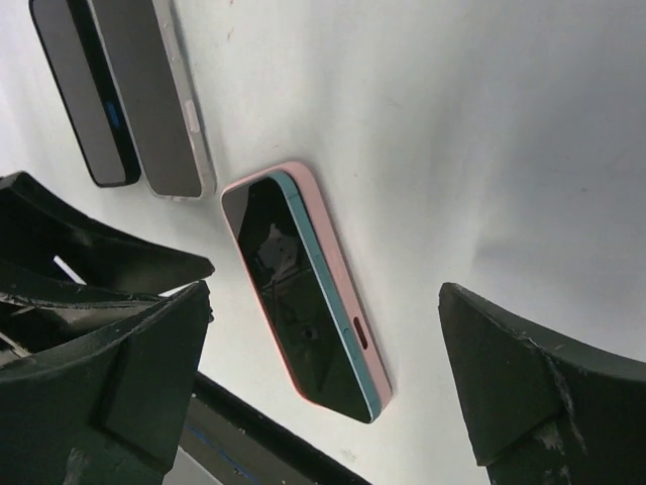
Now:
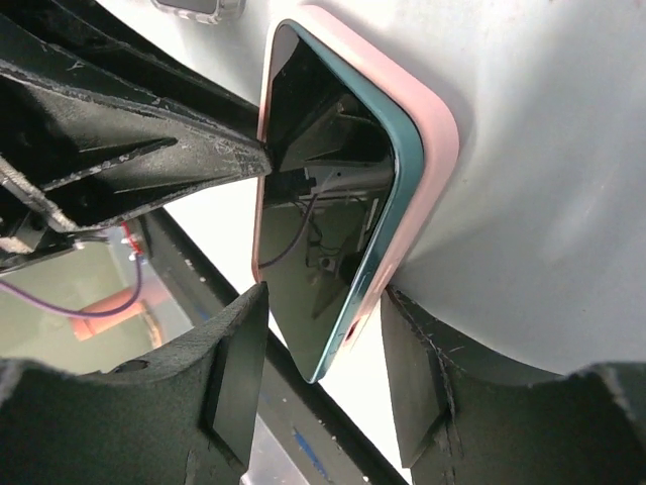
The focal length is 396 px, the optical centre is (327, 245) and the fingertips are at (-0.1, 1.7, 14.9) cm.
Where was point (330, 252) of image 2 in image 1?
[308, 322]
